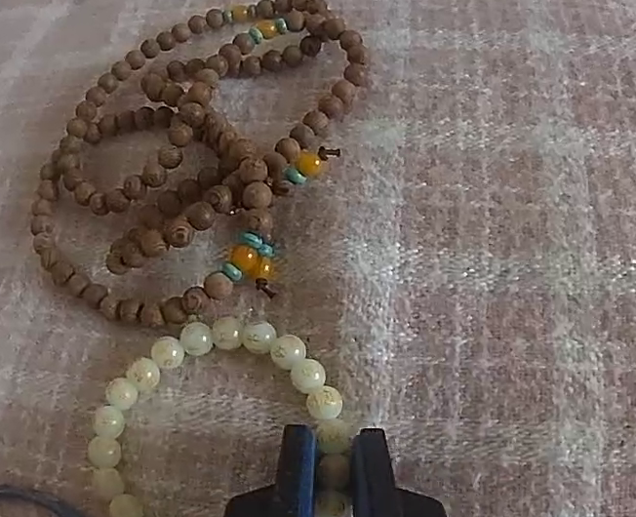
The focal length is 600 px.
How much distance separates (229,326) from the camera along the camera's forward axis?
143 millimetres

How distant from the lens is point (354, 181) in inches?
6.21

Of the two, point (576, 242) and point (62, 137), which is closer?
point (576, 242)

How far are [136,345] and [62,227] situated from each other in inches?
1.84

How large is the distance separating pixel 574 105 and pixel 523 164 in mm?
28

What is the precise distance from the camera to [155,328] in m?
0.148

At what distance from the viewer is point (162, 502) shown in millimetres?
126

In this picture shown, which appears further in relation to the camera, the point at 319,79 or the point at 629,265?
the point at 319,79

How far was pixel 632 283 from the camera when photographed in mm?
132

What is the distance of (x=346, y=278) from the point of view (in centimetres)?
14.4

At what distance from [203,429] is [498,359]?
69 millimetres

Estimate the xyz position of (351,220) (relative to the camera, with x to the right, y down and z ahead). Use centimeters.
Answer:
(0.8, -0.9, 15.2)

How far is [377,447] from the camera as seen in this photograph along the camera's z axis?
0.359ft

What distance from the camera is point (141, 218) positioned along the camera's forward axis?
16.0cm

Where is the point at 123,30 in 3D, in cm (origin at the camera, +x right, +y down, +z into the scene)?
(-7.4, -8.7, 20.9)

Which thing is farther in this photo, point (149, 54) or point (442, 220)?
point (149, 54)

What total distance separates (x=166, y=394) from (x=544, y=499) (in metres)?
0.090
